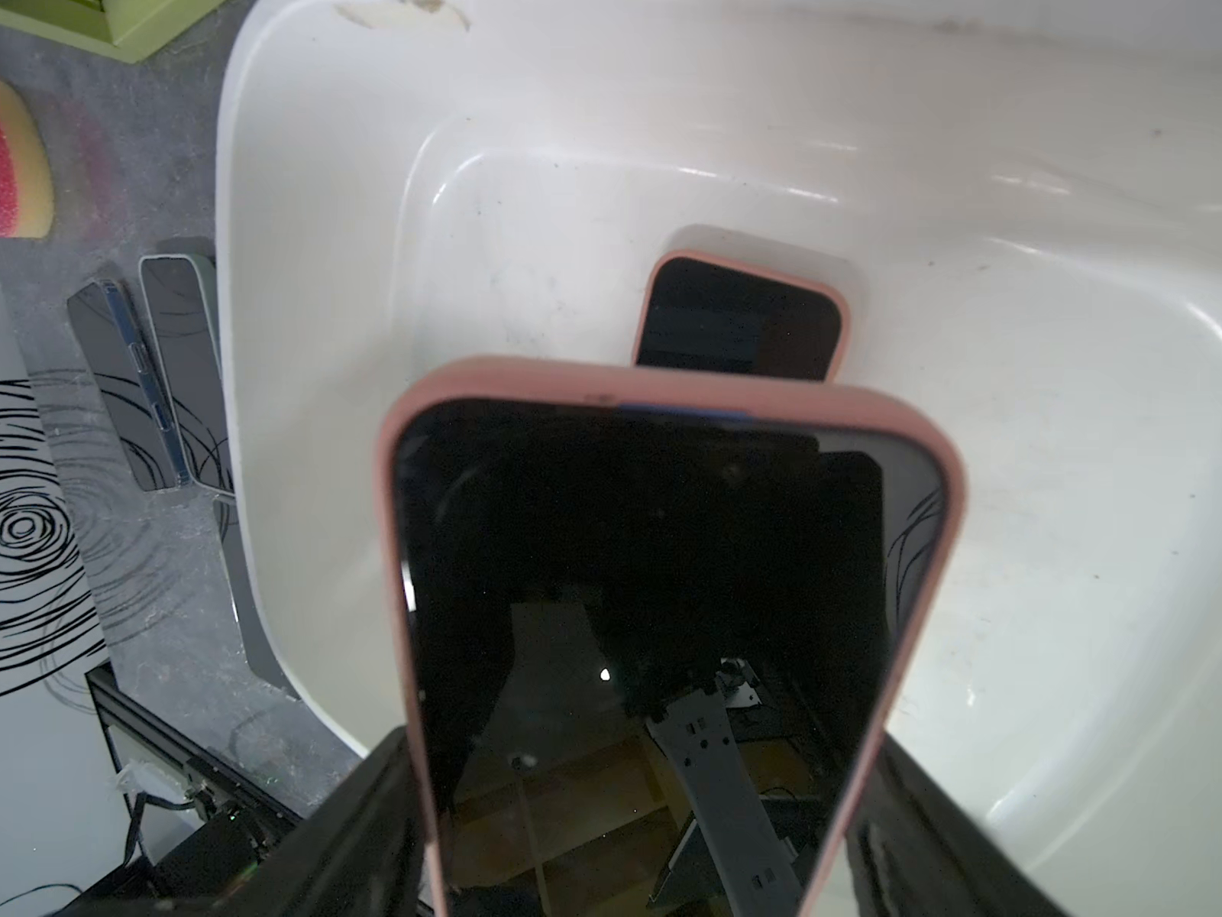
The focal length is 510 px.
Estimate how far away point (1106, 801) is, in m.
0.17
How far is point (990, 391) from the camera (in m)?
0.16
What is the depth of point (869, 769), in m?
0.09
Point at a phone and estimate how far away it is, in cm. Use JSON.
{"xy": [732, 316], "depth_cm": 18.5}
